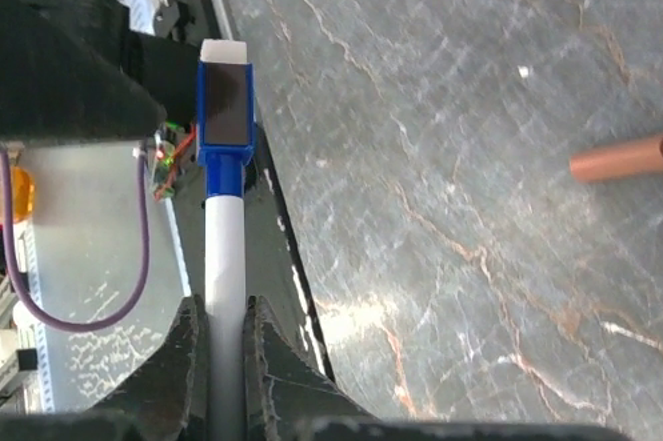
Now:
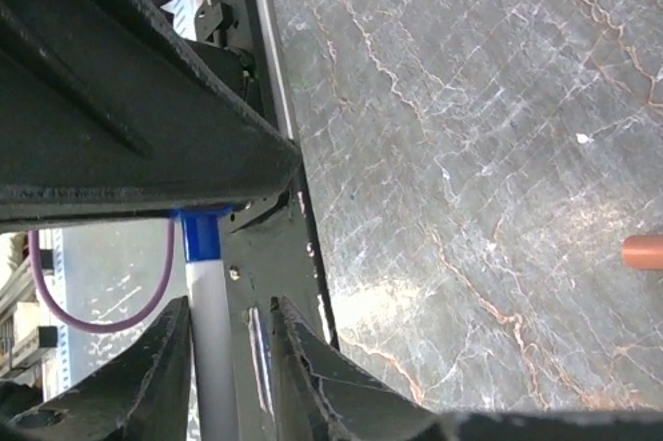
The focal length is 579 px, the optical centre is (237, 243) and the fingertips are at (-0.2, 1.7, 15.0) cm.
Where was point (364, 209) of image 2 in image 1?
[329, 175]
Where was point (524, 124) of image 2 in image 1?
[470, 68]
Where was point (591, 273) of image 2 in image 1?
[545, 195]
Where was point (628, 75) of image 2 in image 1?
[559, 6]
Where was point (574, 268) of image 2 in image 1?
[529, 193]
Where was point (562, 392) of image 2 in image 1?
[531, 314]
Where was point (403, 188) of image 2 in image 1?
[364, 148]
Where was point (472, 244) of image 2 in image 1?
[433, 189]
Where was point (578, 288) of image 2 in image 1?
[534, 211]
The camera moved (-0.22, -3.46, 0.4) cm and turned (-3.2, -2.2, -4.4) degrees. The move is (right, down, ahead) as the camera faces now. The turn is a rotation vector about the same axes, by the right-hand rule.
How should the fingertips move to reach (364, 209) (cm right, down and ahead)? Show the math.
In image 1: (329, 175)
Lens distortion: small
With the camera's turn undone = (329, 175) rotated by (3.2, 2.2, 4.4) degrees = (359, 150)
Parallax in y = 150 - 209 = -59 px
Pixels from centre = 150 - 243 = -93 px
Depth = (focal length * move down - pixels from centre * move ahead) / parallax = (579 * (-3.46) - (-93) * 0.4) / (-59) = (-2003.34 - (-37.2)) / (-59) = -1966.14 / (-59) = 33.3 cm
Right of the camera = (x - centre x) * depth / focal length = (364 - 237) * 33.3 / 579 = 7.3 cm
Down from the camera = (y - centre y) * depth / focal length = (209 - 243) * 33.3 / 579 = -2.0 cm
From the fingertips = (right, down, depth) - fingertips = (7.3, -2.0, 33.3) - (-0.2, 1.7, 15.0) = (7.5, -3.7, 18.3) cm
Would the fingertips close on that exact spot? no
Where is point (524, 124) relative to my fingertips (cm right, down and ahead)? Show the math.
In image 1: (470, 68)
Lens distortion: small
With the camera's turn undone = (470, 68) rotated by (3.2, 2.2, 4.4) degrees = (515, 49)
Parallax in y = 49 - 124 = -75 px
Pixels from centre = 49 - 243 = -194 px
Depth = (focal length * move down - pixels from centre * move ahead) / parallax = (579 * (-3.46) - (-194) * 0.4) / (-75) = (-2003.34 - (-77.6)) / (-75) = -1925.74 / (-75) = 25.7 cm
Right of the camera = (x - centre x) * depth / focal length = (524 - 237) * 25.7 / 579 = 12.7 cm
Down from the camera = (y - centre y) * depth / focal length = (124 - 243) * 25.7 / 579 = -5.3 cm
From the fingertips = (right, down, depth) - fingertips = (12.7, -5.3, 25.7) - (-0.2, 1.7, 15.0) = (12.9, -7.0, 10.7) cm
Would the fingertips close on that exact spot? no
